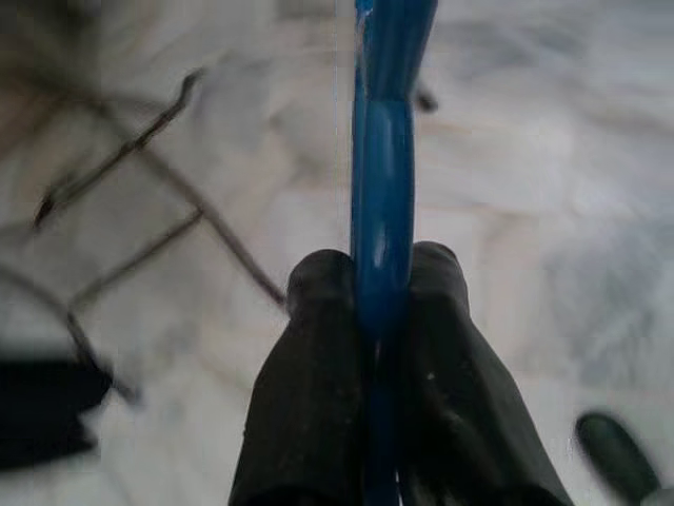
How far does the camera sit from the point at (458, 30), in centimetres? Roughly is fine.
85 cm

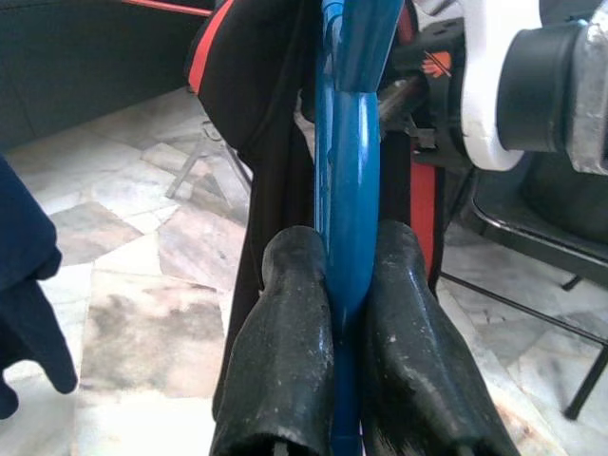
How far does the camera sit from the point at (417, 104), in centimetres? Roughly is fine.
16 cm

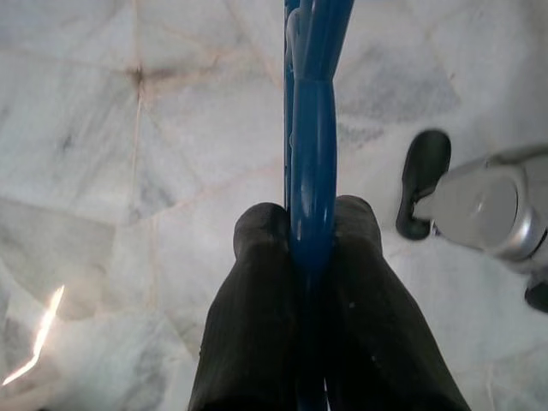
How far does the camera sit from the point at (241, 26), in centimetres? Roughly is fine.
62 cm

